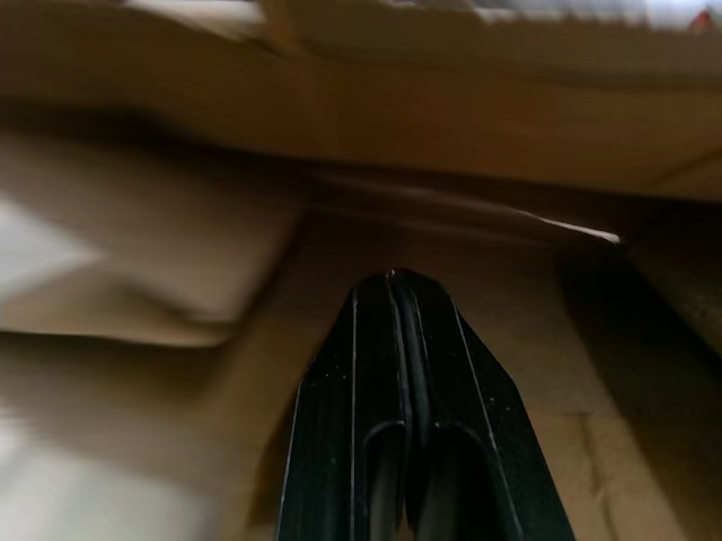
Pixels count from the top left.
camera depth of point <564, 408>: 99 mm
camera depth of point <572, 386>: 104 mm
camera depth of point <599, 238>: 127 mm
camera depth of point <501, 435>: 55 mm
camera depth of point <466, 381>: 62 mm
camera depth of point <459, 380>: 62 mm
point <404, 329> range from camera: 68 mm
